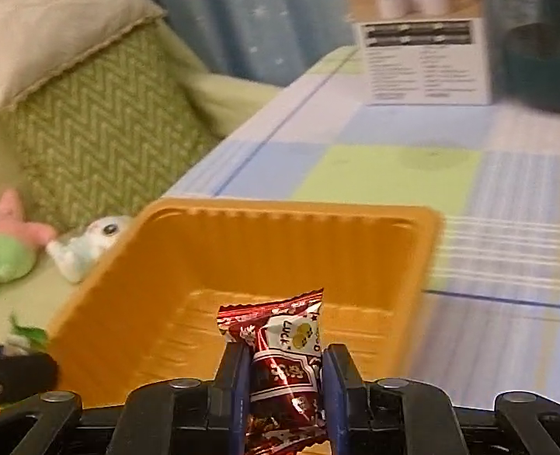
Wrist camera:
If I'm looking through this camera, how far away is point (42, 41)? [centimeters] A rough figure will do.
106 cm
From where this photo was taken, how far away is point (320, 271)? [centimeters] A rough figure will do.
38 cm
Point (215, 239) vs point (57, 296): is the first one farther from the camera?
nope
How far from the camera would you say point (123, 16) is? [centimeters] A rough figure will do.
117 cm
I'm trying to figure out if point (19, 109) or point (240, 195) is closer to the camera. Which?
point (240, 195)
